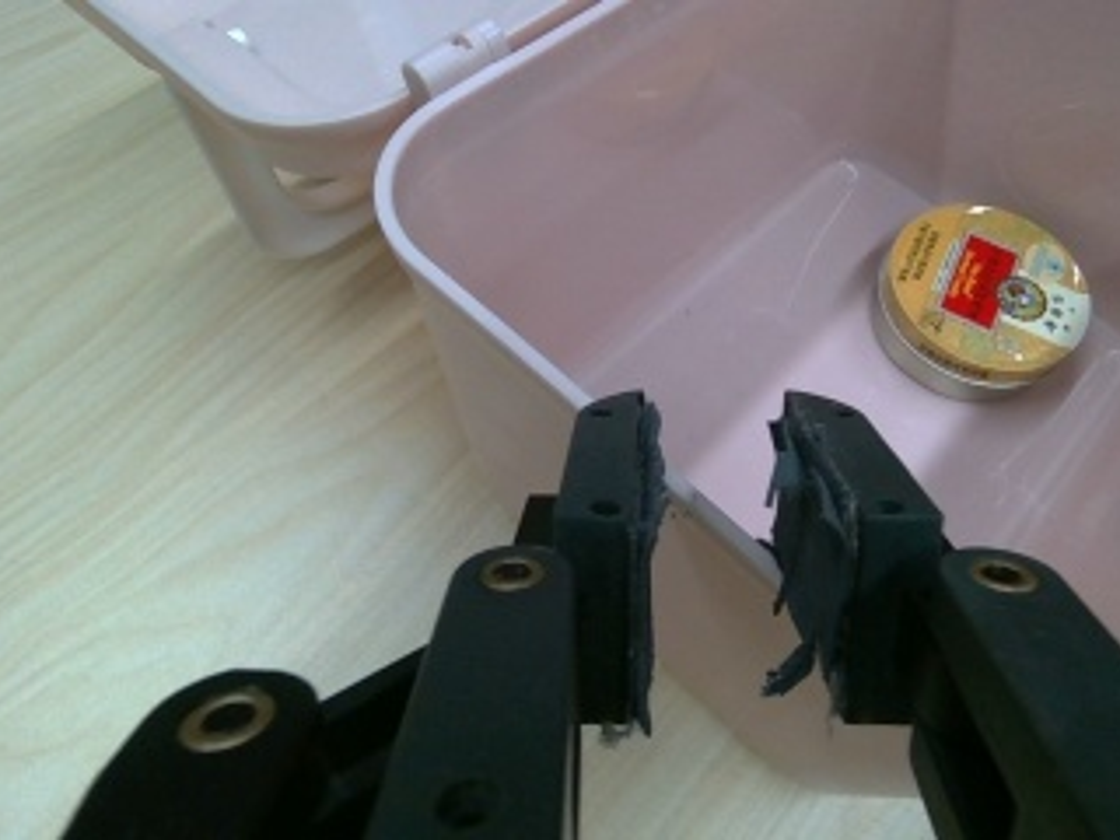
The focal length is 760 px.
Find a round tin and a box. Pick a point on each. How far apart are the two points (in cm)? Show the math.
Round tin: at (981, 292), depth ≈ 25.6 cm
Box: at (649, 197), depth ≈ 22.0 cm
Gap in the image plane ≈ 11.4 cm
Depth gap = 25.6 - 22.0 = 3.6 cm
Distance = sqrt(gap in the image plane^2 + depth gap^2) = sqrt(11.4^2 + 3.6^2) = 12.0 cm
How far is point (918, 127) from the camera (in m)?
0.285
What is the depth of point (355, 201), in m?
0.250
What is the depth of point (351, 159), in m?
0.149
